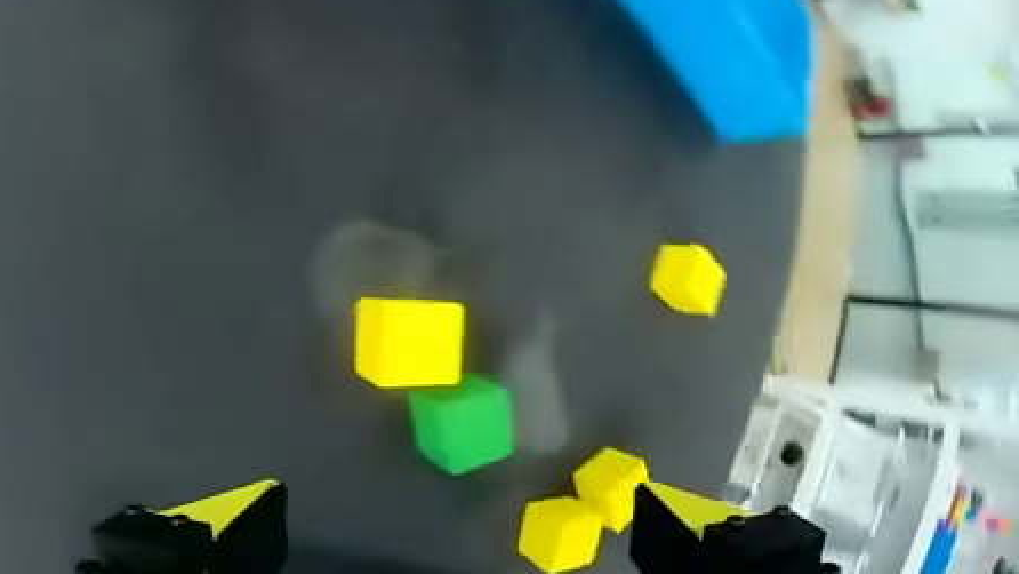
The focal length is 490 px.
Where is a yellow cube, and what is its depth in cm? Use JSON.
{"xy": [410, 341], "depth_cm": 16.0}
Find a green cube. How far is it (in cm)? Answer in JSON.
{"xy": [460, 424], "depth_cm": 17.2}
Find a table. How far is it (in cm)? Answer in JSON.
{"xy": [119, 197], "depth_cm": 13.0}
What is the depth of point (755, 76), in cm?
24.0
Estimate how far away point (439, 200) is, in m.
0.191
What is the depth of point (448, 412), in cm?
17.1
